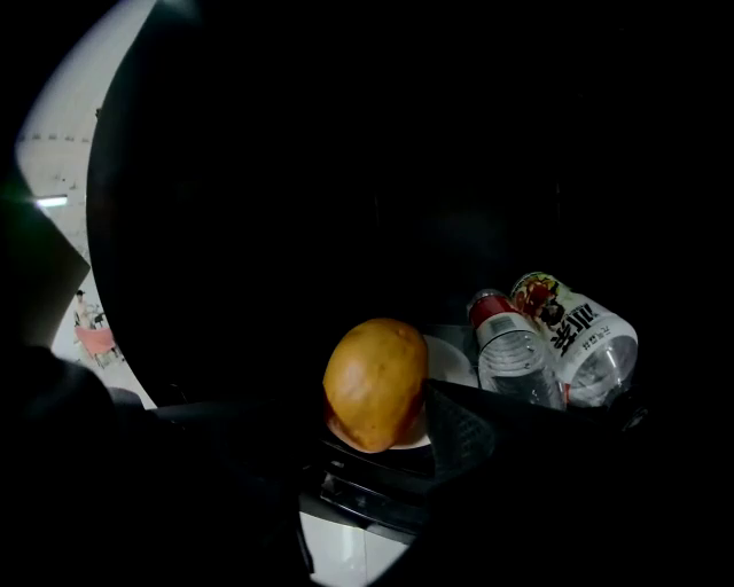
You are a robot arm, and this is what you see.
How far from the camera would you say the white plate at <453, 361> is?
Roughly 176 millimetres from the viewpoint.

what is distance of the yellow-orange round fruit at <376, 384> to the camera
The depth is 82 millimetres.

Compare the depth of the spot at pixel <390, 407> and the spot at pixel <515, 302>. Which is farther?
That's the spot at pixel <515, 302>.

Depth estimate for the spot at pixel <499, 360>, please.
Estimated at 125 millimetres.

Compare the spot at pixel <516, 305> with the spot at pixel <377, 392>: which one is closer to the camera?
Going with the spot at pixel <377, 392>.

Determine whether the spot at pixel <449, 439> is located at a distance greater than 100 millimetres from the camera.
No

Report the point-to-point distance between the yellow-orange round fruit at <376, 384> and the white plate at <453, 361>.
My estimate is 134 millimetres.

